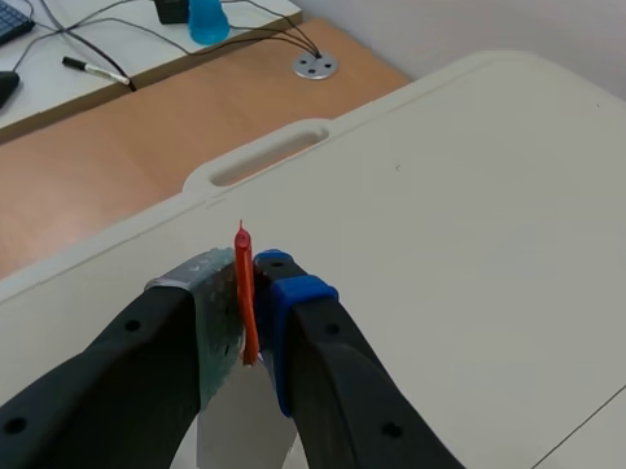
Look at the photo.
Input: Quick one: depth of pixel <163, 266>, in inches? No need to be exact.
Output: 13 inches.
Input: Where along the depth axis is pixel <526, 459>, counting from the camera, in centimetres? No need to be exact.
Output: 26 centimetres.
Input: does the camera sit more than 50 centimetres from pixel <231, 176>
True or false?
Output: False.
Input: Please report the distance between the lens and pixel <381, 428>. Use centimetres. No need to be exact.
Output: 7 centimetres.
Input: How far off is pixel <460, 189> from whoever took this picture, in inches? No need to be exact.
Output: 15 inches.
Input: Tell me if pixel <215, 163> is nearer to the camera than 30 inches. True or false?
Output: True.
